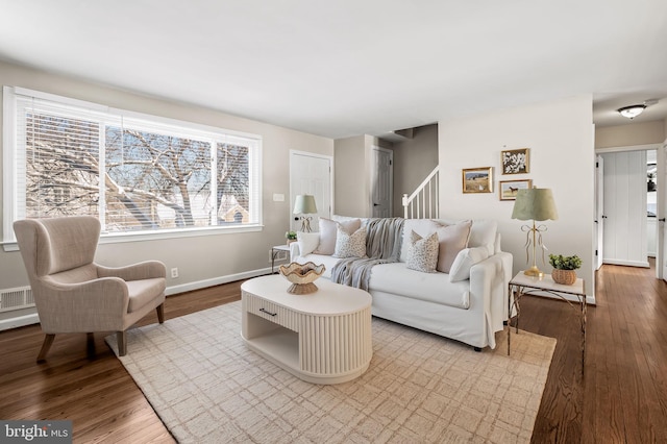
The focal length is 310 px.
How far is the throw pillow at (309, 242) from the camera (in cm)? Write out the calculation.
Opposite edges: (304, 232), (304, 256)
Actual size ≈ 30.3 cm
Size in pixels = 256 − 232 = 24 px
Distance = focal length × actual size ÷ size in pixels = 310 × 30.3 ÷ 24 = 391.4 cm
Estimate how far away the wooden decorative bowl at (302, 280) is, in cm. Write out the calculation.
Opposite edges: (279, 270), (325, 270)
Actual size ≈ 33.7 cm
Size in pixels = 325 − 279 = 46 px
Distance = focal length × actual size ÷ size in pixels = 310 × 33.7 ÷ 46 = 227.1 cm
